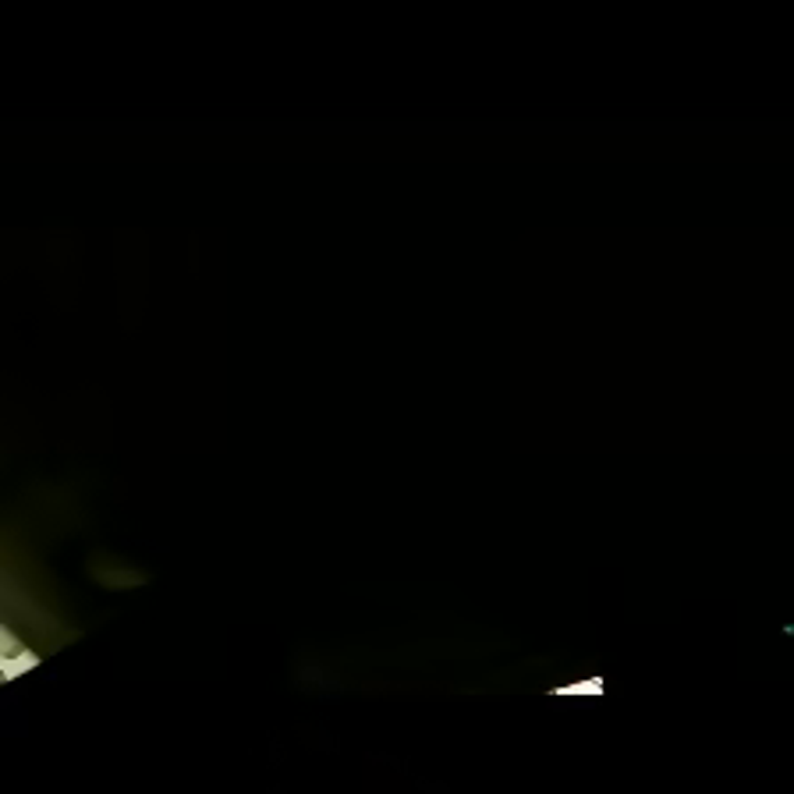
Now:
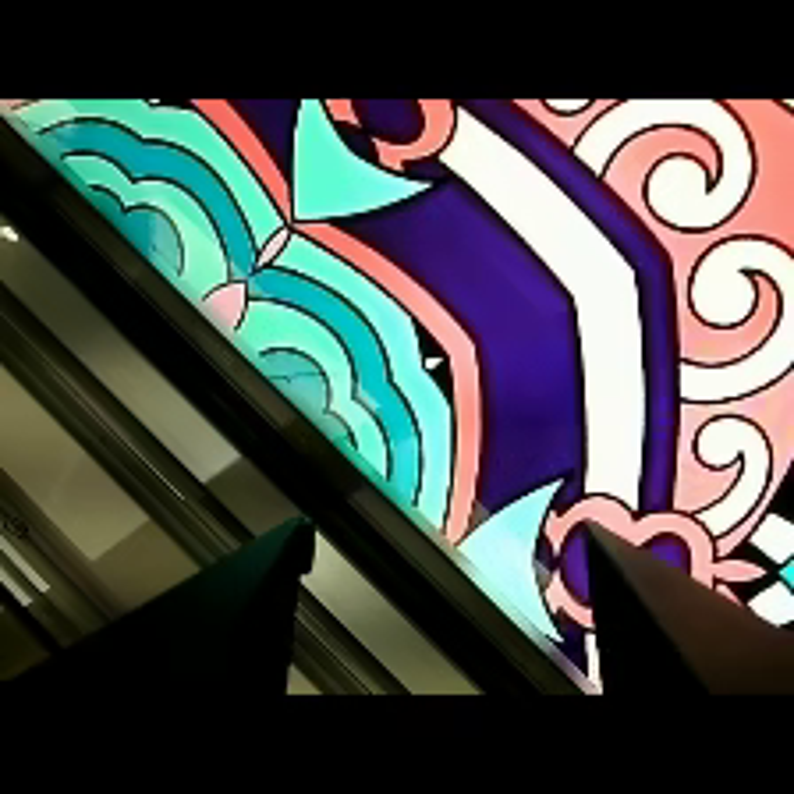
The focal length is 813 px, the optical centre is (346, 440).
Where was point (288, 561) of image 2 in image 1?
on the gripper
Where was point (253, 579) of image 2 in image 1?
on the gripper
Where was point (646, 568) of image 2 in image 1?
on the gripper
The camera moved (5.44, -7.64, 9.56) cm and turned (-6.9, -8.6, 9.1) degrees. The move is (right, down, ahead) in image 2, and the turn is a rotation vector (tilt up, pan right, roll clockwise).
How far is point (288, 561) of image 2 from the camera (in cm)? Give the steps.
In image 1: it moves with the camera, so can't triangulate
Depth ~ 14.8 cm
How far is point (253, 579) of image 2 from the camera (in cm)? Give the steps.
In image 1: it moves with the camera, so can't triangulate
Depth ~ 13.2 cm
